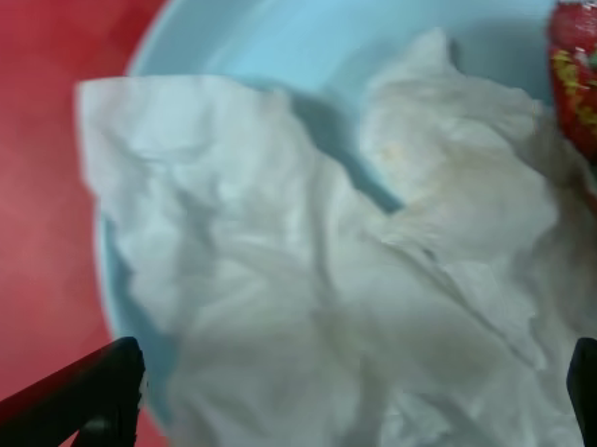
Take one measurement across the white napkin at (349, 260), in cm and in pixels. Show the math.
Physical size ≈ 13.4 cm
Opposite edges: (132, 292), (592, 225)
Size in pixels = √((592 − 132)² + (292 − 225)²) = 465 px
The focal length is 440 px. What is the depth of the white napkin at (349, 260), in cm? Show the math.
Distance = focal length × physical size / size in pixels = 440 × 13.4 / 465 = 12.7 cm
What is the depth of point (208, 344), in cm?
11.9
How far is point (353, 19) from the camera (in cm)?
12.4
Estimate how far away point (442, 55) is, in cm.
12.7
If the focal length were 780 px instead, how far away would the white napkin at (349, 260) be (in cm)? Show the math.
Distance = focal length × physical size / size in pixels = 780 × 13.4 / 465 = 22.5 cm
